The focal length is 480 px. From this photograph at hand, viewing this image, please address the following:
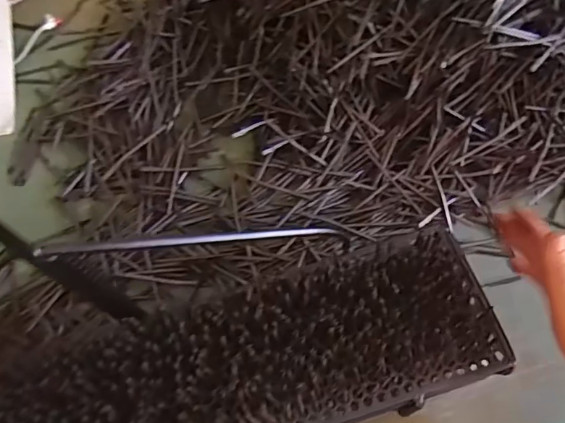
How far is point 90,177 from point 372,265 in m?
0.365

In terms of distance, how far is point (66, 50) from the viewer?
0.706 metres

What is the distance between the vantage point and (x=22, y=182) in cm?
60.6

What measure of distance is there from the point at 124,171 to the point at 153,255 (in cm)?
11.4

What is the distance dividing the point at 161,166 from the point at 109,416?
12.35 inches

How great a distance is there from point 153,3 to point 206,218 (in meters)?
0.303

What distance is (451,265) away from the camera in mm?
397

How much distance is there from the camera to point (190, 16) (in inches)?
25.66

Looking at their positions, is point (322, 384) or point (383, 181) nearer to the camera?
point (322, 384)

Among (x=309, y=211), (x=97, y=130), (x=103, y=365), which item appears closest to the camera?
(x=103, y=365)

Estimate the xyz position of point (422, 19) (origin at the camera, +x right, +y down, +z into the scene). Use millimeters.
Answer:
(151, -201, 531)

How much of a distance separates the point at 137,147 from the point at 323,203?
231mm

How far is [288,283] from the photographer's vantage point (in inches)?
15.79

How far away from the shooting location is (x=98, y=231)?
0.547 m

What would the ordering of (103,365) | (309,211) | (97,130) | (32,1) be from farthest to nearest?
(32,1)
(97,130)
(309,211)
(103,365)

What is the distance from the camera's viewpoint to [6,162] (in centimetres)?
62.0

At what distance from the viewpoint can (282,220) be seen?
529 mm

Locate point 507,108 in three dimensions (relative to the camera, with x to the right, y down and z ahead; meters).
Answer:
(0.257, -0.115, 0.552)

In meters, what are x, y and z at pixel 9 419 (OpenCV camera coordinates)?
(-0.206, 0.158, 0.354)

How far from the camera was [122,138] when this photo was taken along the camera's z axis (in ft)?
1.984

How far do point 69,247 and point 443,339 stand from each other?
11.01 inches

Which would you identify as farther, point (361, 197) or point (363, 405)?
point (361, 197)
